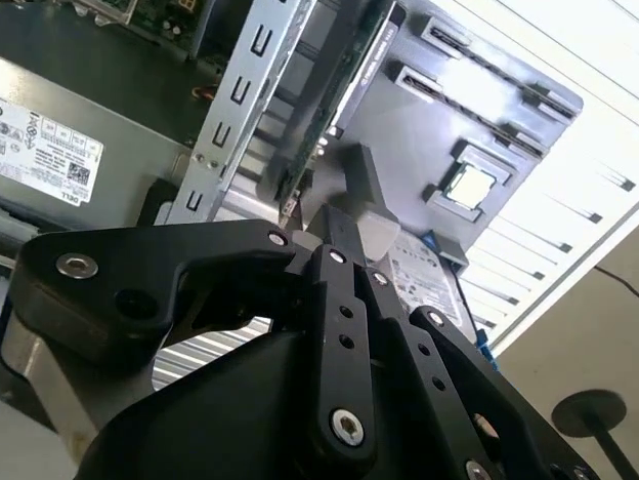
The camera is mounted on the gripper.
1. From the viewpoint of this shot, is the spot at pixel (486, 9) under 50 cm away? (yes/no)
yes
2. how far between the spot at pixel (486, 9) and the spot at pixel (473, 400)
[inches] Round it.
12
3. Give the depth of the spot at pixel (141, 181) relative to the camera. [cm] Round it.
21
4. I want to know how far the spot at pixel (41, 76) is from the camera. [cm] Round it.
19
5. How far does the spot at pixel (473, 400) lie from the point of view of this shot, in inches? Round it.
4
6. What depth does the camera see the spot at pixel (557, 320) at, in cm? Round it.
153
